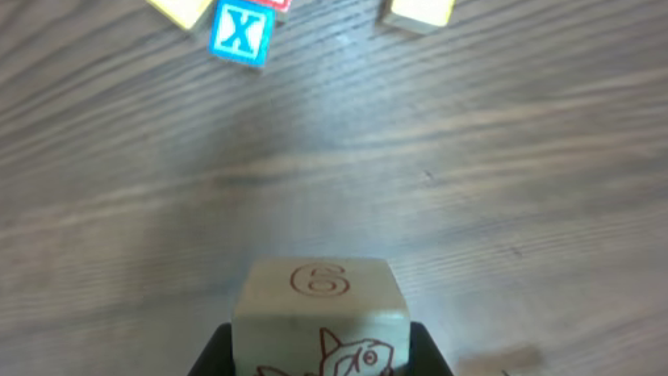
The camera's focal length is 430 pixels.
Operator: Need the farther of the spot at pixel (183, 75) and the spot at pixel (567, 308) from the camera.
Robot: The spot at pixel (567, 308).
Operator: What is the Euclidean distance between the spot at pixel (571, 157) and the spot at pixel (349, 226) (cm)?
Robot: 15.4 cm.
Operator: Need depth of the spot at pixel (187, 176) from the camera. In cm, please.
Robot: 26.6 cm.
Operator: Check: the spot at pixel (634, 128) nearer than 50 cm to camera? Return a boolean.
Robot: True
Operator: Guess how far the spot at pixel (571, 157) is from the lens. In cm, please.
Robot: 29.0 cm.
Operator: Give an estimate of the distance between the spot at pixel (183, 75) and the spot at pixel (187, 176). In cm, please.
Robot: 6.2 cm.
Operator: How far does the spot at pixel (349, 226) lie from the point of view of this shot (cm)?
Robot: 28.3 cm.
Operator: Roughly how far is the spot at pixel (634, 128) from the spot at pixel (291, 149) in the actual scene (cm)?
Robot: 22.7 cm.
